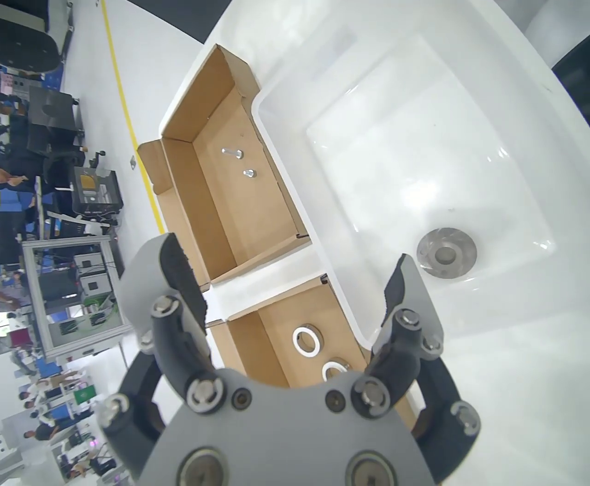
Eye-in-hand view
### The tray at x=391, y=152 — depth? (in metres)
0.259

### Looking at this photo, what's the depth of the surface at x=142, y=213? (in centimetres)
234.2

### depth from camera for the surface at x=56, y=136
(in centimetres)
308.4

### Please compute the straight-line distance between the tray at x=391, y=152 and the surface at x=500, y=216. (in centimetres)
13.1

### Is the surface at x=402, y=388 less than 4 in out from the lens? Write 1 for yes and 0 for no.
1

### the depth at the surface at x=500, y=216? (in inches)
8.1

